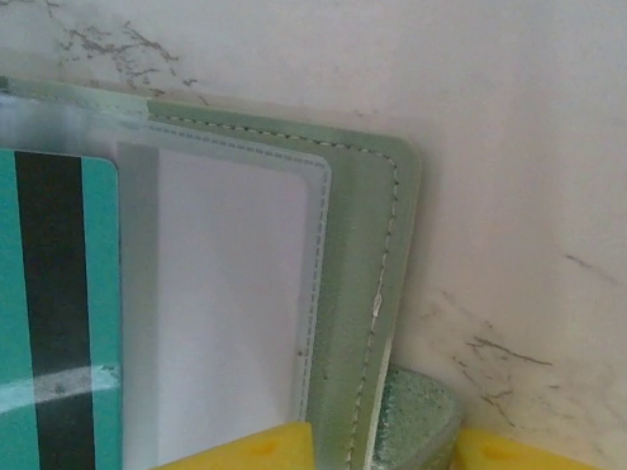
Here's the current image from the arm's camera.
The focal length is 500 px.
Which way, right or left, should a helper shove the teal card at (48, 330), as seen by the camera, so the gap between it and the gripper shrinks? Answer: Right
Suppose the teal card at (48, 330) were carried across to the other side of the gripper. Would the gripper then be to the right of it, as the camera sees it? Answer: No
